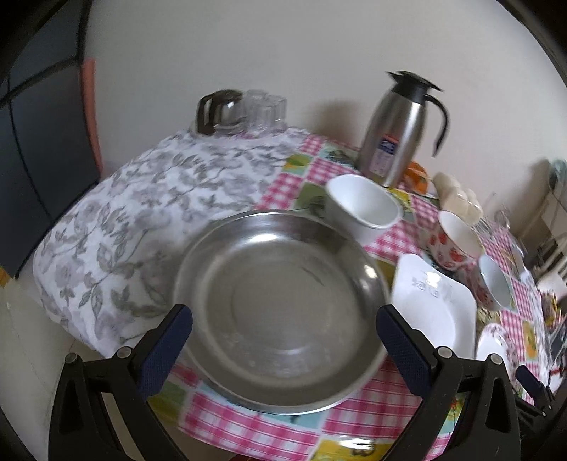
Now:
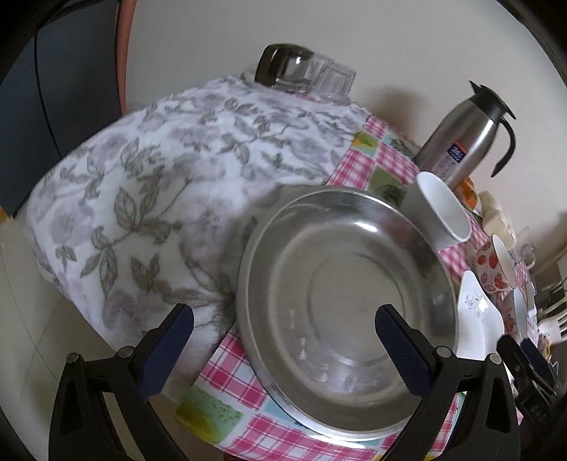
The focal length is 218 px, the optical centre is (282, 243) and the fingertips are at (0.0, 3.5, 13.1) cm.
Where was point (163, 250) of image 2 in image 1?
[131, 282]
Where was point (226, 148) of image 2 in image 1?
[172, 199]
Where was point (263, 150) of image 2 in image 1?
[200, 195]
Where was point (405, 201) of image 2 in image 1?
[327, 208]
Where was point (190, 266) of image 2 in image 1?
[148, 290]
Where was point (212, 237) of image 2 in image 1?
[162, 268]
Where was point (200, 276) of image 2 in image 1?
[155, 296]
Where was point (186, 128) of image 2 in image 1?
[142, 190]
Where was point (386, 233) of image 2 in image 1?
[305, 240]
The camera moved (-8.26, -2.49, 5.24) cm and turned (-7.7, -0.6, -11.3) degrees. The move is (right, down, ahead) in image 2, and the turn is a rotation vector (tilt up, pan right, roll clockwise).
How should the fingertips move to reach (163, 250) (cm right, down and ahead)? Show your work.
Same point in image 1: (131, 282)
Lens distortion: too large to triangulate
Depth ≈ 16.6 cm
Right of the camera ≈ -10.1 cm
Down from the camera ≈ 0.5 cm
Offset = (right, down, depth) - fingertips = (-10.1, 0.5, 16.6) - (0.0, 3.5, 13.1) = (-10.1, -3.0, 3.5) cm
Would the fingertips close on that exact spot? no
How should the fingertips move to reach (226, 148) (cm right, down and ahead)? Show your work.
Same point in image 1: (172, 199)
Lens distortion: too large to triangulate
Depth ≈ 25.0 cm
Right of the camera ≈ -7.0 cm
Down from the camera ≈ -12.1 cm
Offset = (right, down, depth) - fingertips = (-7.0, -12.1, 25.0) - (0.0, 3.5, 13.1) = (-7.0, -15.6, 11.9) cm
Would the fingertips close on that exact spot? no
